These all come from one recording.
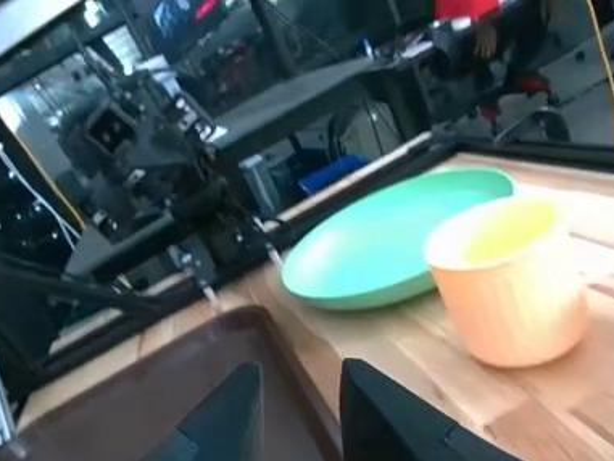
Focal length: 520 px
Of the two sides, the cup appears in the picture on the right.
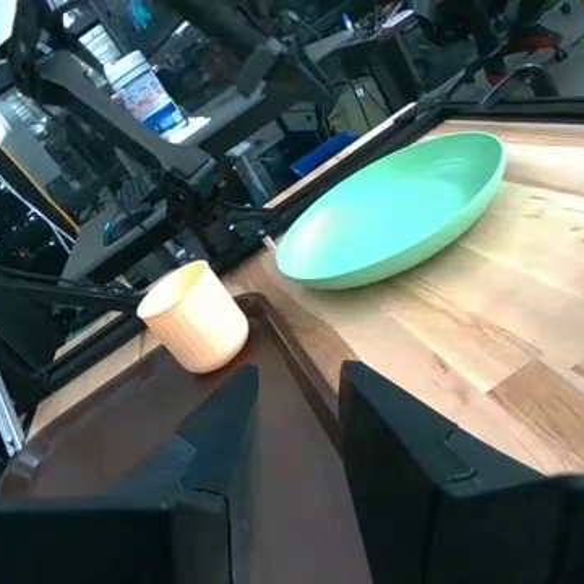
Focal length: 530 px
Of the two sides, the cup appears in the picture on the left.
